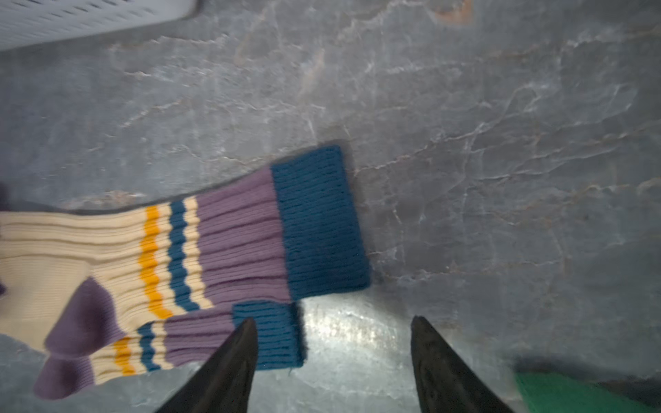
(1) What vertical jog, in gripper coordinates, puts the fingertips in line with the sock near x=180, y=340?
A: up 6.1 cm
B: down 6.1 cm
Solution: B
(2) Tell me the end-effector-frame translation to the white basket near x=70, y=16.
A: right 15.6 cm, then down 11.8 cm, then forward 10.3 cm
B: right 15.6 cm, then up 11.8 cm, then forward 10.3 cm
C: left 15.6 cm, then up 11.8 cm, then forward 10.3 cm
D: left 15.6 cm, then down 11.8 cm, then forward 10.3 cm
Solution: C
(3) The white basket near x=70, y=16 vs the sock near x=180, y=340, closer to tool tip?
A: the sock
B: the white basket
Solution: A
